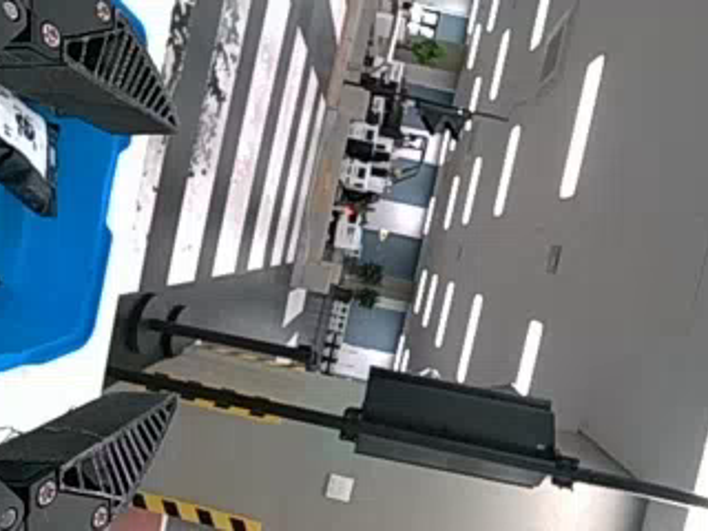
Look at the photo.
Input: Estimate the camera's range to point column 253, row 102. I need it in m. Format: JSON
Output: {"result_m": 3.43}
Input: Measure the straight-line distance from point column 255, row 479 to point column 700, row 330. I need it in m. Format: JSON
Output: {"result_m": 2.37}
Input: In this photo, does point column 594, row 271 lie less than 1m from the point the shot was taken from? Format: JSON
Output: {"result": false}
